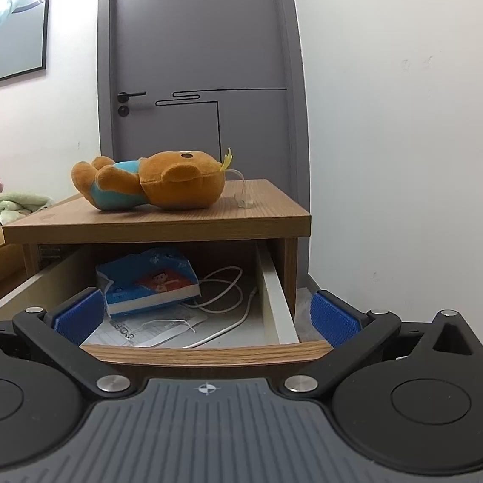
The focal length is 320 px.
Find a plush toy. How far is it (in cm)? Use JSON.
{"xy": [168, 180], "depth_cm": 35.1}
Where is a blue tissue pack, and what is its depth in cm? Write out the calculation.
Position in the image: (154, 278)
Edge pixels: (139, 253), (155, 308)
Size in the image = √((155 − 139)² + (308 − 253)²) = 57 px
Physical size ≈ 7.9 cm
Distance from the camera = focal length × physical size ÷ size in the image = 320 × 7.9 ÷ 57 = 44.4 cm
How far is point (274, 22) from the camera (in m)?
1.291
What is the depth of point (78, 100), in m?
1.296
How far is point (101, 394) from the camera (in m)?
0.053
